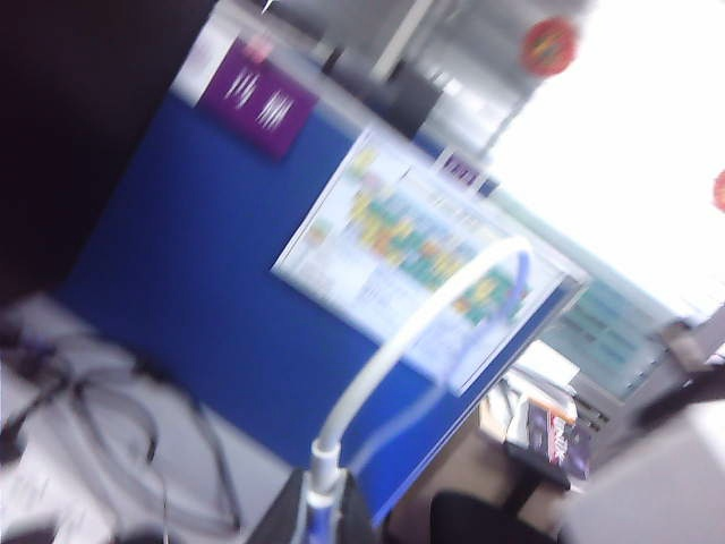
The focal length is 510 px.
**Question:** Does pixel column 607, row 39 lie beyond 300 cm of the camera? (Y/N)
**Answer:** N

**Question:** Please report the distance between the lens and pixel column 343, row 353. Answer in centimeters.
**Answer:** 67.3

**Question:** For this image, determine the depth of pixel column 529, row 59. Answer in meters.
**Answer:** 1.822

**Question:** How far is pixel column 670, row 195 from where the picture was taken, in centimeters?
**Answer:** 184.4

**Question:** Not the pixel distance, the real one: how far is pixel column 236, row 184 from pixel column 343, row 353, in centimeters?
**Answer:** 25.5

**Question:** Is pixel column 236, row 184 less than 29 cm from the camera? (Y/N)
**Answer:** N

